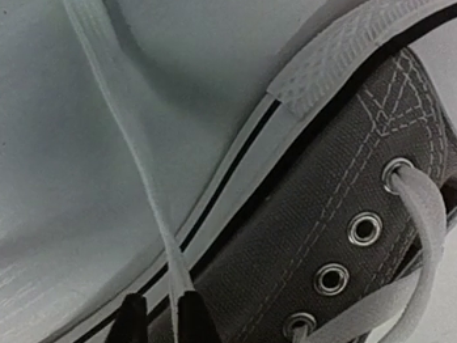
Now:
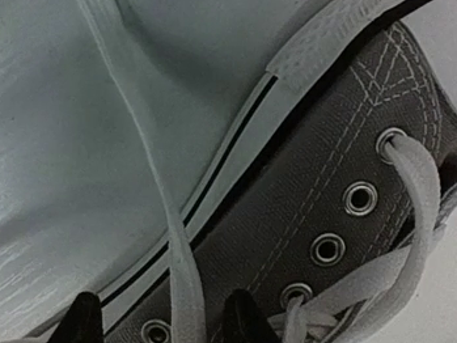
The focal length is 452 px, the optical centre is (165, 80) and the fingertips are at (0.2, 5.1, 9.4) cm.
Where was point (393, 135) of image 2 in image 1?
[400, 166]
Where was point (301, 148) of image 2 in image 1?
[307, 179]
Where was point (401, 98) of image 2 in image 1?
[408, 128]
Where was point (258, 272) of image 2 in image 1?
[262, 304]
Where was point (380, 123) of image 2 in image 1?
[387, 154]
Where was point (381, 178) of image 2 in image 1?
[386, 208]
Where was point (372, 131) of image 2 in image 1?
[379, 162]
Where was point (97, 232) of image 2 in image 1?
[92, 255]
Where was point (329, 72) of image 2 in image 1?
[335, 99]
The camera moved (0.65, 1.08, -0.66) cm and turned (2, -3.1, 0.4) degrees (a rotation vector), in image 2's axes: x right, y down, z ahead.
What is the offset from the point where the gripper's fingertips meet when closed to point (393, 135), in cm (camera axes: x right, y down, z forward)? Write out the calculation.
Same point in image 1: (400, 166)
Lens distortion: significant, but it mostly cancels in the depth
Without the rotation = (400, 166) rotated by (-2, 3.1, -0.4) degrees = (435, 184)
Disparity in y = 184 - 135 = 49 px
Pixels from centre = 184 - 80 = 104 px
Depth = (focal length * move down - pixels from centre * move ahead) / disparity = (452 * 1.08 - 104 * (-0.66)) / 49 = (488.16 - (-68.64)) / 49 = 556.8 / 49 = 11.4 cm
Right of the camera ~ 6.3 cm
Down from the camera ~ 1.5 cm
From the fingertips = (right, down, depth) - fingertips = (6.3, 1.5, 11.4) - (0.2, 5.1, 9.4) = (6.1, -3.6, 2.0) cm
Is that point where the fingertips would close? no
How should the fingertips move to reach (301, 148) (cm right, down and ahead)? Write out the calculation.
Same point in image 1: (307, 179)
Lens distortion: small
Without the rotation = (307, 179) rotated by (-2, 3.1, -0.4) degrees = (336, 197)
Disparity in y = 197 - 148 = 49 px
Pixels from centre = 197 - 80 = 117 px
Depth = (focal length * move down - pixels from centre * move ahead) / disparity = (452 * 1.08 - 117 * (-0.66)) / 49 = (488.16 - (-77.22)) / 49 = 565.38 / 49 = 11.5 cm
Right of the camera ~ 3.6 cm
Down from the camera ~ 1.8 cm
From the fingertips = (right, down, depth) - fingertips = (3.6, 1.8, 11.5) - (0.2, 5.1, 9.4) = (3.4, -3.3, 2.1) cm
Is that point where the fingertips would close? no
